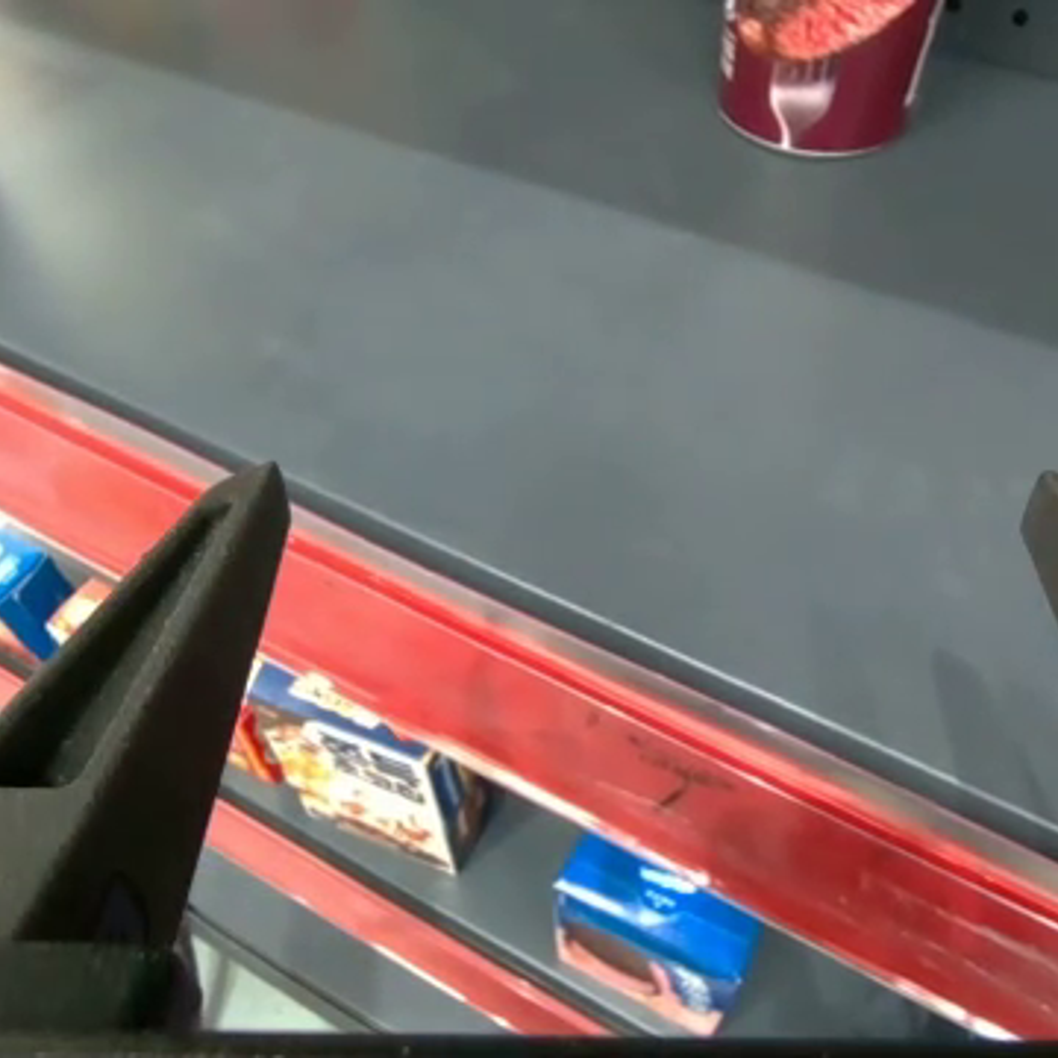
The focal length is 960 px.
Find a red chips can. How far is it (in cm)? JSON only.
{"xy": [824, 57], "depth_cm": 32.1}
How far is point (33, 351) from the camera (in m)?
0.281
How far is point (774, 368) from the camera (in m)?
0.277
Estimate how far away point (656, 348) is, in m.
0.281
